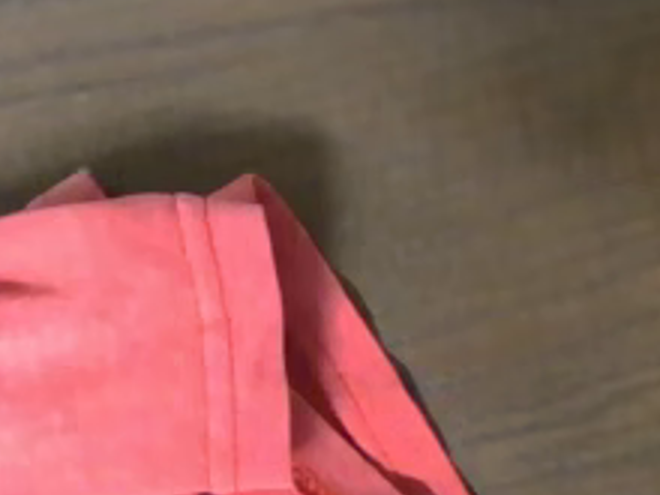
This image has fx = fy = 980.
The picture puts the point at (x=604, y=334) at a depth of 0.225 metres.
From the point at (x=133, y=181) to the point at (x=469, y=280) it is 0.090 metres.
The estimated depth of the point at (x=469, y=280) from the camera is 0.233 metres.
